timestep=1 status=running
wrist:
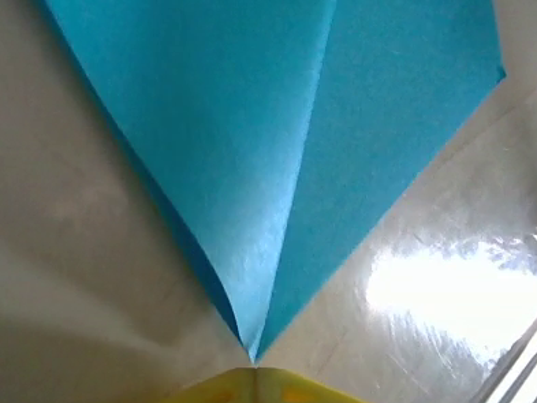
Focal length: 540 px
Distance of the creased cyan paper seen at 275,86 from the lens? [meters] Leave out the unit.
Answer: 0.085
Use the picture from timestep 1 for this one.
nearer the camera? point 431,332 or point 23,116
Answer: point 23,116
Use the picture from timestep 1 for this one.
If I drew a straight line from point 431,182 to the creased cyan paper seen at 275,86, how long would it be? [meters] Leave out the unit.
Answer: 0.058
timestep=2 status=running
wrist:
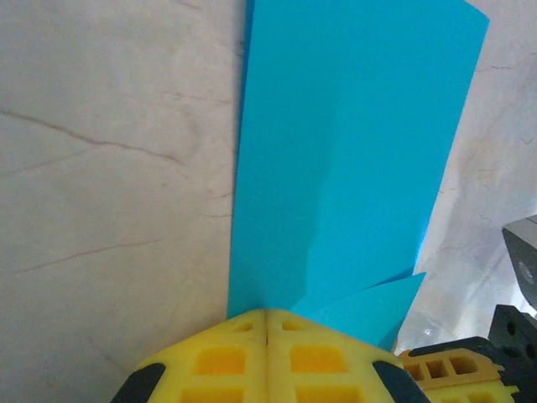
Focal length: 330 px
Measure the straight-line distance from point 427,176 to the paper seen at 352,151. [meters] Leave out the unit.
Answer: 0.052
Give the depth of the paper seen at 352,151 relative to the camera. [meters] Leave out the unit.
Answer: 0.097
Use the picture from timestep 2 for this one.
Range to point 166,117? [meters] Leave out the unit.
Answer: 0.060
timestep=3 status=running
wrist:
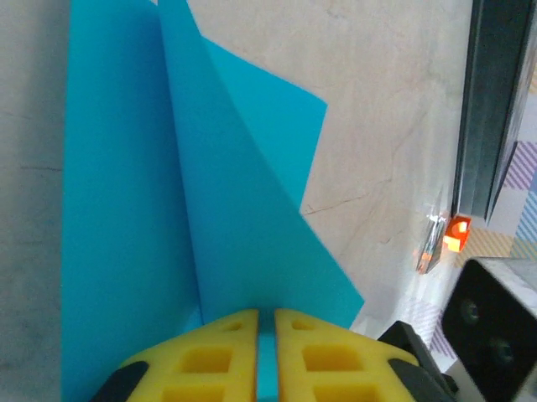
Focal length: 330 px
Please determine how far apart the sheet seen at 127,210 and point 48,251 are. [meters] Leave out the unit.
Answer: 0.017
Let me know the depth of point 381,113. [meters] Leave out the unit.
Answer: 0.182
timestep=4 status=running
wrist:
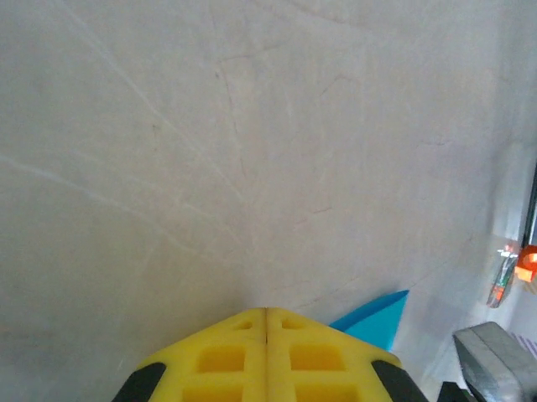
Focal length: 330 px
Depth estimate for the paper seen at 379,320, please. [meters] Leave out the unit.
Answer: 0.151
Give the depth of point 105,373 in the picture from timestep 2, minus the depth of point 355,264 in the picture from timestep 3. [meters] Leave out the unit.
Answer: -0.140
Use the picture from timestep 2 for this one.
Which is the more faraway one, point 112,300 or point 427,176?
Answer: point 427,176
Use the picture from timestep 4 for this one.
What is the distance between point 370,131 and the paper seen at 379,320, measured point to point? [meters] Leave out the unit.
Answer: 0.088
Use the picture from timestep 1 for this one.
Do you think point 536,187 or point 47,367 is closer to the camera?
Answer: point 47,367
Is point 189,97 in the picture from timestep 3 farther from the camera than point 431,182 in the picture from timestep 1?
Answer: no
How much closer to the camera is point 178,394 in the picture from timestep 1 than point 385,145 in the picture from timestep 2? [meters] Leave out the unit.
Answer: 0.026
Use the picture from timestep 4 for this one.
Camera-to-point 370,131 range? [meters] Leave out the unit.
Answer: 0.115
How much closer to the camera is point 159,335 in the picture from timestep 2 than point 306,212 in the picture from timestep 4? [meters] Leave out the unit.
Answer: 0.029
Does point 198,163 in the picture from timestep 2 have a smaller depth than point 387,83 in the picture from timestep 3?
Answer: yes
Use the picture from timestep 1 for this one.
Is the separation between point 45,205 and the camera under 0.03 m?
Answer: no
